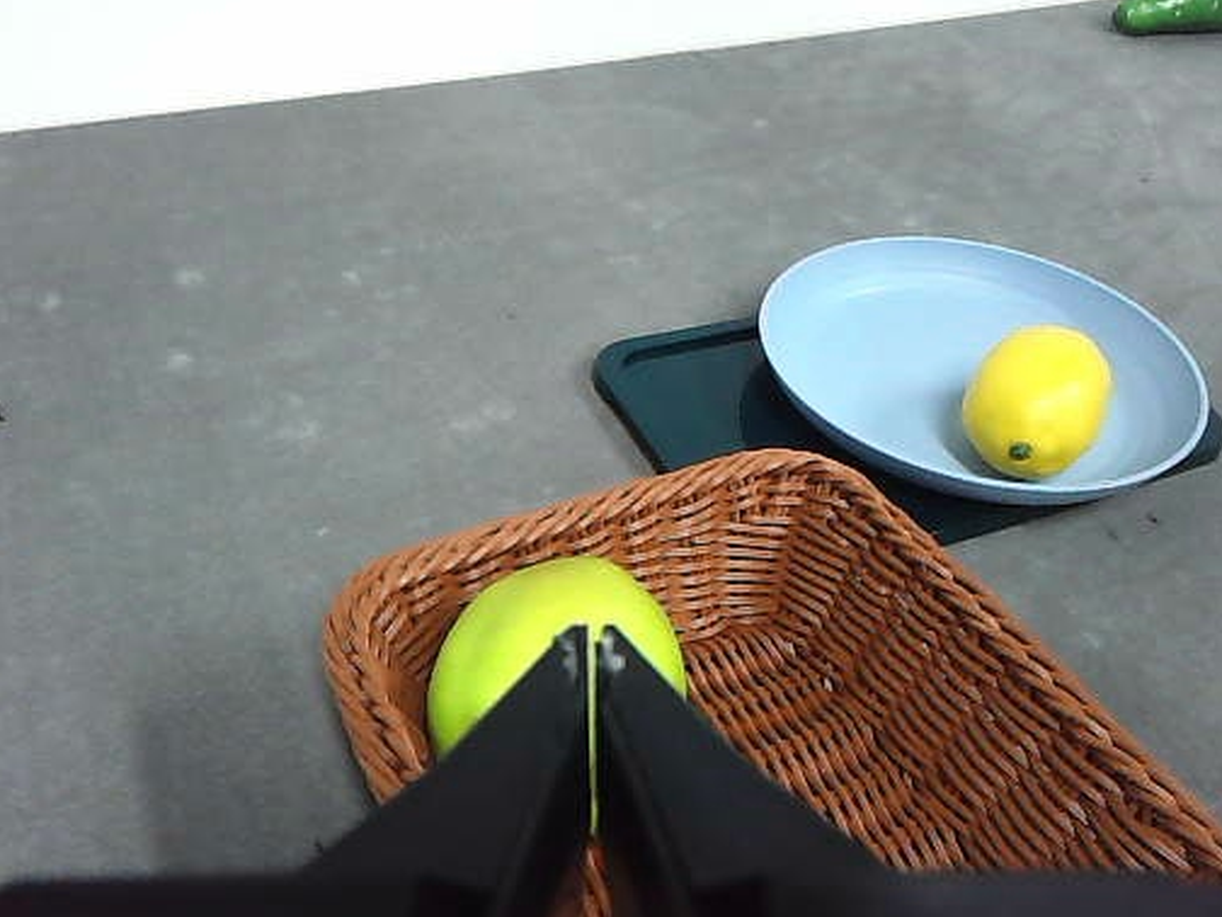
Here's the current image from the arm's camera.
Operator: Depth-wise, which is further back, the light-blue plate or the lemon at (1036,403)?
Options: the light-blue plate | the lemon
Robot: the light-blue plate
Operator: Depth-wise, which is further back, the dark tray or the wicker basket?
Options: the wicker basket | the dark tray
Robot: the dark tray
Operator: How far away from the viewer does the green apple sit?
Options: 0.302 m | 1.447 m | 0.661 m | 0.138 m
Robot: 0.302 m
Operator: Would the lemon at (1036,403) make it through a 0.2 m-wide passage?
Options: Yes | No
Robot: Yes
